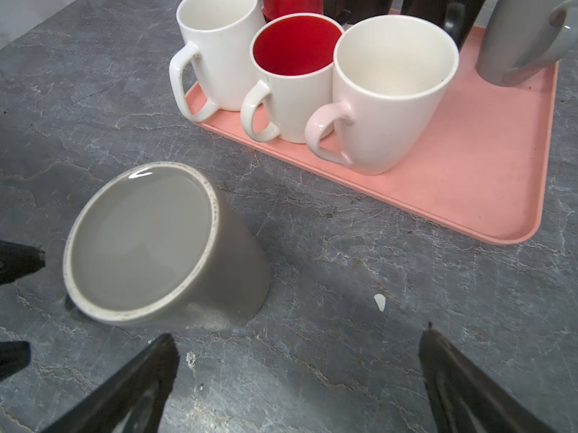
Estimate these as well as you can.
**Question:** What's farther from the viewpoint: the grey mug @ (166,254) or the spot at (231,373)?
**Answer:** spot at (231,373)

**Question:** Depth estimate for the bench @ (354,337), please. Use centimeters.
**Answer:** 19.2

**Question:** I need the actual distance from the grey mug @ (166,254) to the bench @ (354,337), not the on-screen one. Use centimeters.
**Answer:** 14.9

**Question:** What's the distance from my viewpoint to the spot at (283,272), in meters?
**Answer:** 0.217

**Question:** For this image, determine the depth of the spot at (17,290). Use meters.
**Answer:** 0.242

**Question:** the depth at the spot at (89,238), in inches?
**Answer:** 4.9

